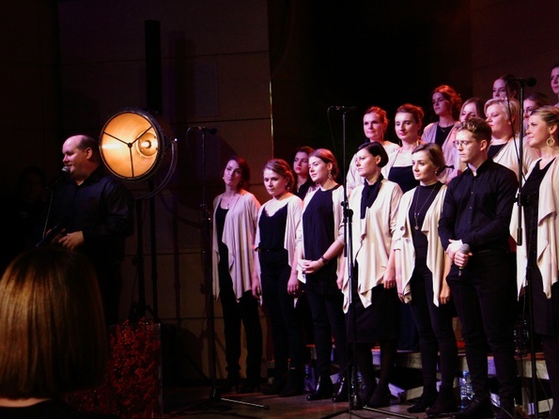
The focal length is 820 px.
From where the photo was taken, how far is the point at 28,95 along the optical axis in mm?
7211

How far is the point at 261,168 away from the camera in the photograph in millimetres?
7158

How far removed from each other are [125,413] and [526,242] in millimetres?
2505

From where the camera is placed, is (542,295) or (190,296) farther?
(190,296)

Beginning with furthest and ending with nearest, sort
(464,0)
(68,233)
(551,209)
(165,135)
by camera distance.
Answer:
(464,0), (165,135), (68,233), (551,209)

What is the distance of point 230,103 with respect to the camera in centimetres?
723

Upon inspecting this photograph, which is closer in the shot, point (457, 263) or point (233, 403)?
point (457, 263)

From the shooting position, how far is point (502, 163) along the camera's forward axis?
5195 mm

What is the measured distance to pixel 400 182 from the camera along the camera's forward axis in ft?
19.3

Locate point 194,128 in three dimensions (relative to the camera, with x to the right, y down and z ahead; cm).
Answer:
(-65, -62, 626)

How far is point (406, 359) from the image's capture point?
19.0ft

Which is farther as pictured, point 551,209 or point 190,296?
point 190,296

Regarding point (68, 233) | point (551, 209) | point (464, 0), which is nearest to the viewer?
point (551, 209)

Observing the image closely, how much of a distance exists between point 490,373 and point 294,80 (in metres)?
3.76

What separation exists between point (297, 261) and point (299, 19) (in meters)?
2.89

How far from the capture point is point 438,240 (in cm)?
509

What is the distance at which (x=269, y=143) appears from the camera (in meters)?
7.15

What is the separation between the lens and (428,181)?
5277mm

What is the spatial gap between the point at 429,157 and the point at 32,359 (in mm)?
4061

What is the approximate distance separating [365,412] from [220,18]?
12.3 ft

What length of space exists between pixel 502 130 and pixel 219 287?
266 cm

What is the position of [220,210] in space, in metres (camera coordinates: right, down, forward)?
(-0.49, 0.01, 6.81)

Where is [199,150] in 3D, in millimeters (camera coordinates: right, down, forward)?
(-706, -519, 7229)
